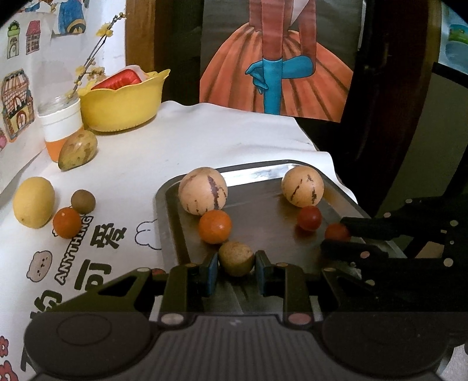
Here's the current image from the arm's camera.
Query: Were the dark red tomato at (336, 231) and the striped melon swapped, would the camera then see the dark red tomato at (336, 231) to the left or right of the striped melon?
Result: left
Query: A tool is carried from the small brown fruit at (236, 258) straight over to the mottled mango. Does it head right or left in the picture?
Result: left
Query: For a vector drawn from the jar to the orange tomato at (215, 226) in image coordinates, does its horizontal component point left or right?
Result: right
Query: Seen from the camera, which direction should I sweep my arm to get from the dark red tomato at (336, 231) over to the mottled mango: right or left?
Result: left
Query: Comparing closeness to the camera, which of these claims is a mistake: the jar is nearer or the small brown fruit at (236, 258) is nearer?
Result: the jar is nearer
